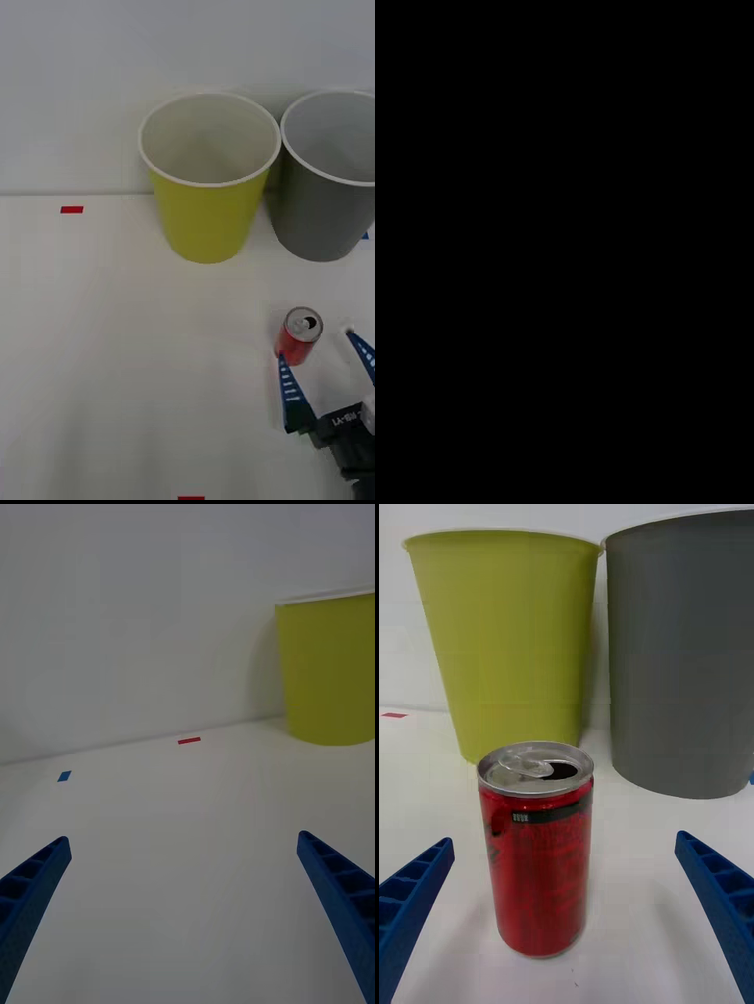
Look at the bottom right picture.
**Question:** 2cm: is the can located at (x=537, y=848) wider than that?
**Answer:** yep

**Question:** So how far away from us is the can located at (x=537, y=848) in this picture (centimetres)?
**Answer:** about 12.7cm

